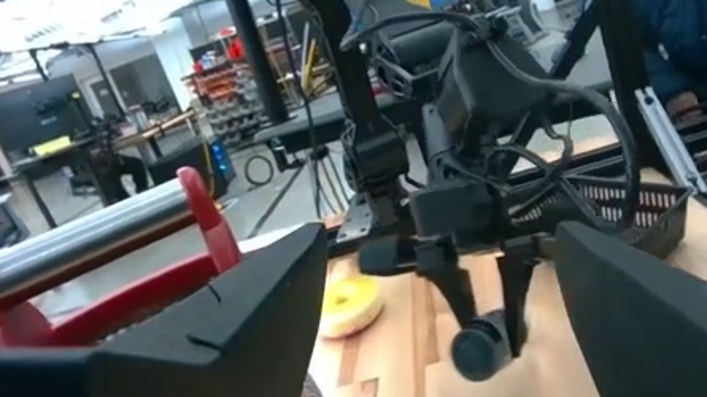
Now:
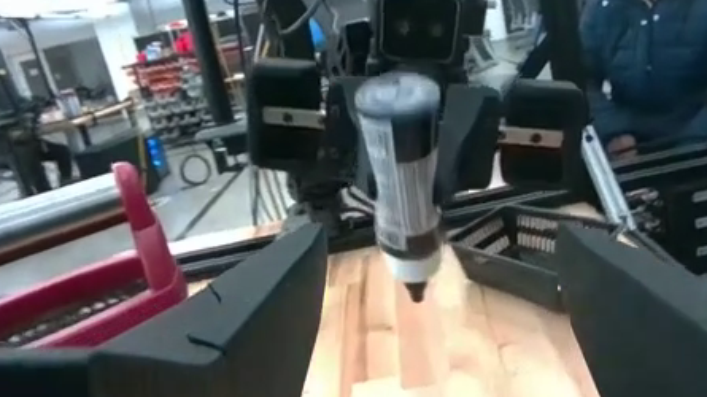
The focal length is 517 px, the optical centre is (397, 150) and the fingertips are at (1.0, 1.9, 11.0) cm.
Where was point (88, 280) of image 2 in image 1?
[166, 280]
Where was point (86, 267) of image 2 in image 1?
[165, 268]
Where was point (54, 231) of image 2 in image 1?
[132, 236]
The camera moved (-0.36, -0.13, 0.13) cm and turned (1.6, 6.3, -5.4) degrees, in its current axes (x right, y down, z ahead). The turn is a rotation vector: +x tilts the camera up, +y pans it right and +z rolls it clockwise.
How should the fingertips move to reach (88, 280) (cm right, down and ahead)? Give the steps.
In image 1: (166, 280)
Lens distortion: small
Without the rotation = (166, 280) rotated by (-1.6, -6.3, 5.4) degrees = (79, 277)
Disparity in x = 79 - 88 = -9 px, too small to triangulate
Depth ≈ 27.4 cm
Right of the camera ≈ -16.6 cm
Down from the camera ≈ 7.0 cm
Offset = (right, down, depth) - fingertips = (-16.6, 7.0, 27.4) - (1.0, 1.9, 11.0) = (-17.6, 5.1, 16.4) cm
Between the fingers? no
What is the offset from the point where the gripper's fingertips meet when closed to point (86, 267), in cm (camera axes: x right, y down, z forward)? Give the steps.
In image 1: (165, 268)
Lens distortion: small
Without the rotation = (165, 268) rotated by (-1.6, -6.3, 5.4) degrees = (79, 264)
Disparity in x = 79 - 86 = -7 px, too small to triangulate
Depth ≈ 27.9 cm
Right of the camera ≈ -17.0 cm
Down from the camera ≈ 6.4 cm
Offset = (right, down, depth) - fingertips = (-17.0, 6.4, 27.9) - (1.0, 1.9, 11.0) = (-18.0, 4.5, 16.9) cm
Between the fingers? no
